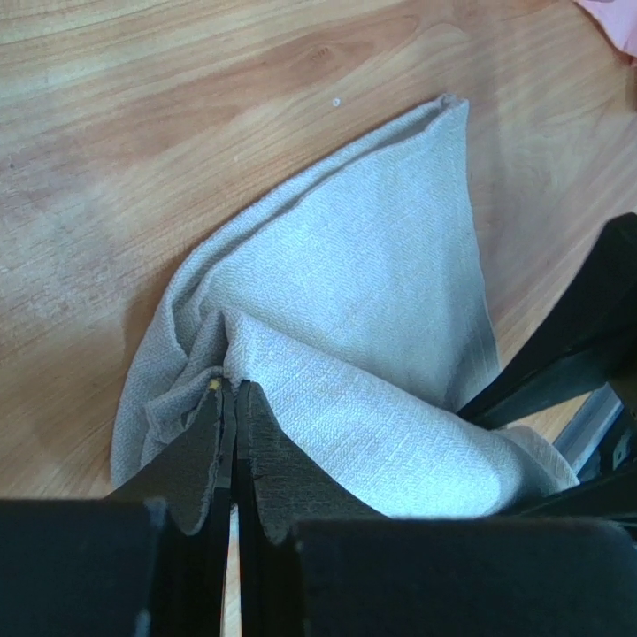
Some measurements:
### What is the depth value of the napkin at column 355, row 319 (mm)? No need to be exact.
About 211 millimeters.

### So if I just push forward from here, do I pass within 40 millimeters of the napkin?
No.

